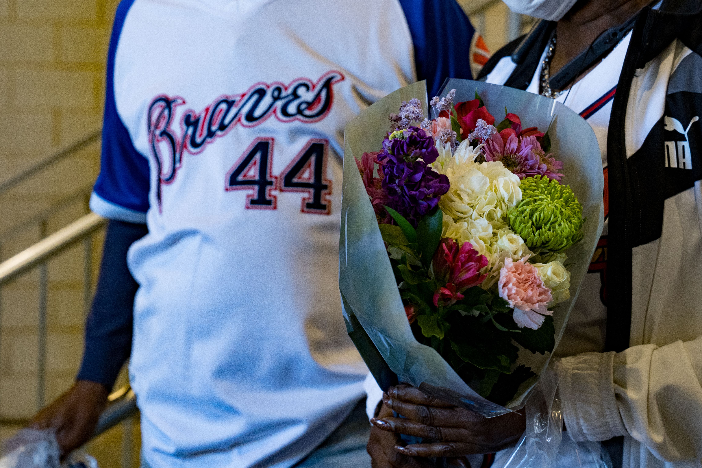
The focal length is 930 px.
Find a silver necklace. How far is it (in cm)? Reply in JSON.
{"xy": [547, 71], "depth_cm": 127.7}
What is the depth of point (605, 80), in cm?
114.4
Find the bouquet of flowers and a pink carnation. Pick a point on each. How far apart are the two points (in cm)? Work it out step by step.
Bouquet of flowers: pixel (472, 242), depth ≈ 93.8 cm
Pink carnation: pixel (524, 292), depth ≈ 90.2 cm
Offset in the image plane ≈ 6.8 cm
Depth offset = 93.8 − 90.2 = 3.6 cm
Distance = √(offset in the image plane² + depth offset²) = √(6.8² + 3.6²) = 7.7 cm
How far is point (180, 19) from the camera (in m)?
1.528
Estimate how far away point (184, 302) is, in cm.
140.9
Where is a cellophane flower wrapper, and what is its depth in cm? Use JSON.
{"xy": [375, 267], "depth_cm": 93.3}
